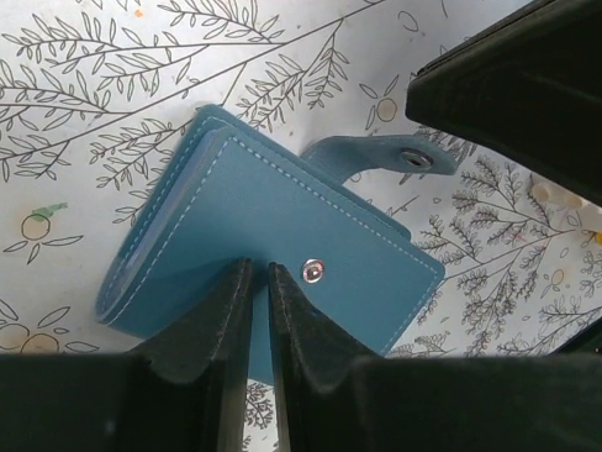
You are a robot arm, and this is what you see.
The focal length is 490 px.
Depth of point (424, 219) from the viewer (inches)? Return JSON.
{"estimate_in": 8.4}
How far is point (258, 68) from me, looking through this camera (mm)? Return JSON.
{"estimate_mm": 162}
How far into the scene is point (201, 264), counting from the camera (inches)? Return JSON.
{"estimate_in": 5.7}
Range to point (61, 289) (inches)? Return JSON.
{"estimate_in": 5.9}
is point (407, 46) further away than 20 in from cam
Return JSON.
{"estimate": false}
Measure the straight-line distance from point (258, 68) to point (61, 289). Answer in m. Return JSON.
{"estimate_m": 0.098}
